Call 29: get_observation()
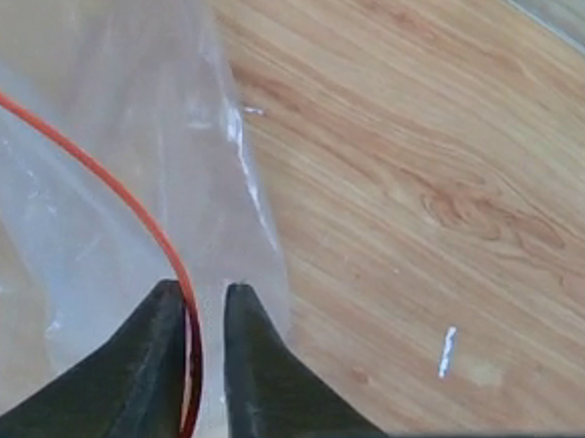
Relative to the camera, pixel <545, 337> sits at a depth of 41.6 centimeters.
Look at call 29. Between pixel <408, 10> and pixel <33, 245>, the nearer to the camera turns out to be pixel <33, 245>.
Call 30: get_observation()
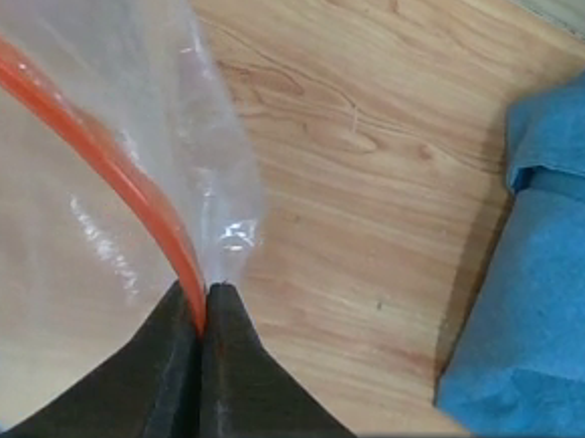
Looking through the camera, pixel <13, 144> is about 34.6 centimeters away.
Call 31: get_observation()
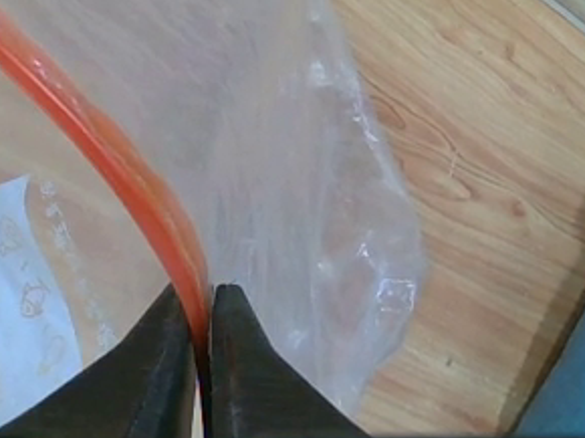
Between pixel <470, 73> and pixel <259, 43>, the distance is 12.1 centimeters.
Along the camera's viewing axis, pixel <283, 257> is 36.0 centimeters out.
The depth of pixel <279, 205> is 35.8 centimeters.
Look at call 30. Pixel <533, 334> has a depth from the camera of 40.4 centimeters.
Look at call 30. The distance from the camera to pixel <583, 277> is 41.2 centimeters.
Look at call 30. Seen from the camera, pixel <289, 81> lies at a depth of 40.7 centimeters.
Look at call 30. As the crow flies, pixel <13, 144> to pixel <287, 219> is 14.0 centimeters.
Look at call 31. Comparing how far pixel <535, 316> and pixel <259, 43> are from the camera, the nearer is pixel <259, 43>.
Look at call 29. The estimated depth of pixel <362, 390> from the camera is 38.8 centimeters.
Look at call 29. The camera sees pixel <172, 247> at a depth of 37.7 centimeters.
